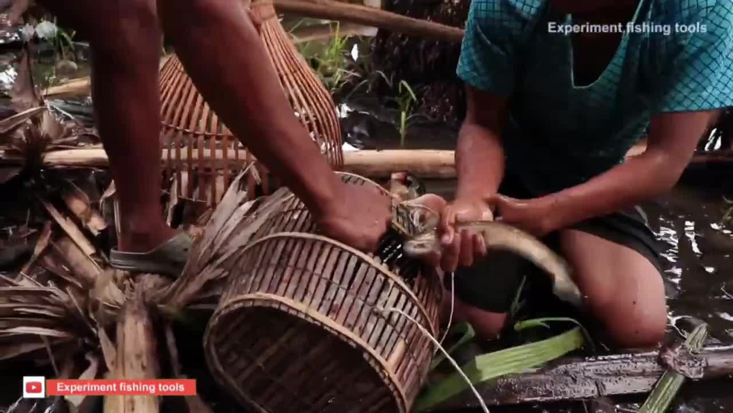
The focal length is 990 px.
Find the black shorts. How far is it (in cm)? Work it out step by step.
Location: (512, 268)
Opposite edges: (446, 287), (646, 221)
Span in pixels = sqrt((646 - 446)^2 + (287 - 221)^2) = 211 px
Actual span: about 42.0 cm
Depth = focal length * actual span / span in pixels = 990 * 42.0 / 211 = 197.1 cm
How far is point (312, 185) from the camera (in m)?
1.58
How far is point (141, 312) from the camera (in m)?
1.80
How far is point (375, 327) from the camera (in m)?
1.56
